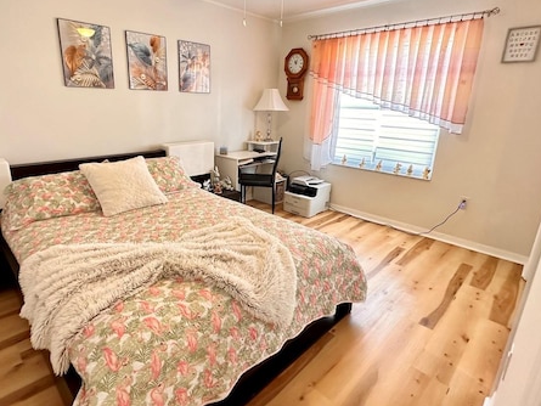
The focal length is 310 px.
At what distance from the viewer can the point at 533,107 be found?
109 inches

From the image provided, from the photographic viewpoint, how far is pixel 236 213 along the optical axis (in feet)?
7.37

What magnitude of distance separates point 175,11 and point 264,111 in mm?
1643

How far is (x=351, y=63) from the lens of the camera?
11.6 ft

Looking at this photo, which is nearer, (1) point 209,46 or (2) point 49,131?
(2) point 49,131

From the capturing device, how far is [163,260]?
4.61 ft

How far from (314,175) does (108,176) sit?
271cm

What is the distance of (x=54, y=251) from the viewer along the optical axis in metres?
1.49

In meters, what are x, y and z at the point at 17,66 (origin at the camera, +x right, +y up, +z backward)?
(-1.95, 1.05, -2.14)

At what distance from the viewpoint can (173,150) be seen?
3.13 meters

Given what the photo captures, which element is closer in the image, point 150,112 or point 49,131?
point 49,131

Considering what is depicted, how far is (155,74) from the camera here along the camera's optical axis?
2.96 m

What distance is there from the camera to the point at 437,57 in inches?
120

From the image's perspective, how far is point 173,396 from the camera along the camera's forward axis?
1.10 metres

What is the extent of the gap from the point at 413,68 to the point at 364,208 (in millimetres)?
1625

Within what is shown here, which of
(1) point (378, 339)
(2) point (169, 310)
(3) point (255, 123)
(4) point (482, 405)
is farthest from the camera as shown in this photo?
(3) point (255, 123)

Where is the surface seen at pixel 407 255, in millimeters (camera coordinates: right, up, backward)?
(1276, -495, -3068)

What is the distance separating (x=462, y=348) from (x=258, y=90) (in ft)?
11.4

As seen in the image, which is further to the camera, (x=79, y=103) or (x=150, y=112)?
(x=150, y=112)

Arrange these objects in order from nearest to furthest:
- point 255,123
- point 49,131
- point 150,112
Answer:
1. point 49,131
2. point 150,112
3. point 255,123

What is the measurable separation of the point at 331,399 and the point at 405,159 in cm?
270

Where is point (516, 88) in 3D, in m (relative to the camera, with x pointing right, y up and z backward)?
(2.07, 0.99, -2.79)

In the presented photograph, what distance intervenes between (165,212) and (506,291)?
2.69 metres
